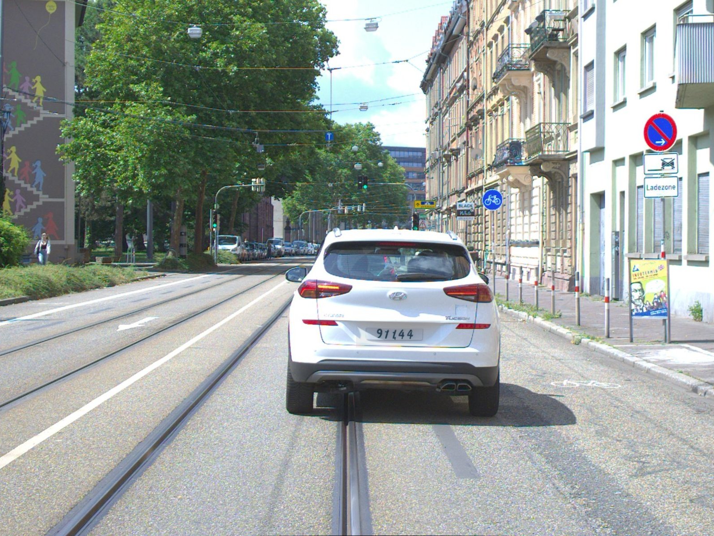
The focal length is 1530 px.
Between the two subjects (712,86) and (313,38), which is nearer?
(712,86)

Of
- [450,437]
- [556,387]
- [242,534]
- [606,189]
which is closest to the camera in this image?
[242,534]

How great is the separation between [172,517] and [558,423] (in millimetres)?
5555

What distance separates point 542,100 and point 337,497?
4803cm

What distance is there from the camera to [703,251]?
29.9 m

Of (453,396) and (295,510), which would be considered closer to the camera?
(295,510)

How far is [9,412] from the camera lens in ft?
42.7

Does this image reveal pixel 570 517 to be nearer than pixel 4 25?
Yes

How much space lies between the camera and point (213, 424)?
41.8 ft

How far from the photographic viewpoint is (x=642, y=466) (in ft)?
34.9

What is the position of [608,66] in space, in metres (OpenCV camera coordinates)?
(6.52, -5.18, 39.55)

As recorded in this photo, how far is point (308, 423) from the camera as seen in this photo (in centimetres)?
1277

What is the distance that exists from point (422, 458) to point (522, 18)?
53320 mm

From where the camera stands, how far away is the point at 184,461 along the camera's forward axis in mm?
10666

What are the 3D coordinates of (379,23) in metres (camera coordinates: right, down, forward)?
(0.76, -8.17, 51.32)

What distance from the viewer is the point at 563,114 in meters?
50.9

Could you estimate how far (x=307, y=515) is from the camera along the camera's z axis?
8.54 m

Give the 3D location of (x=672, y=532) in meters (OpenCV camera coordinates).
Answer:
(1.69, 1.41, 8.19)

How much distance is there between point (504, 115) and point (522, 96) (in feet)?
24.3

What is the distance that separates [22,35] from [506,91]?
2493 cm

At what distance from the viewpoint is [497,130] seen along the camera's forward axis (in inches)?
2959

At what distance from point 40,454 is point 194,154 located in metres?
59.8

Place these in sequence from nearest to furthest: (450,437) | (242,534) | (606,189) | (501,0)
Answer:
(242,534) < (450,437) < (606,189) < (501,0)
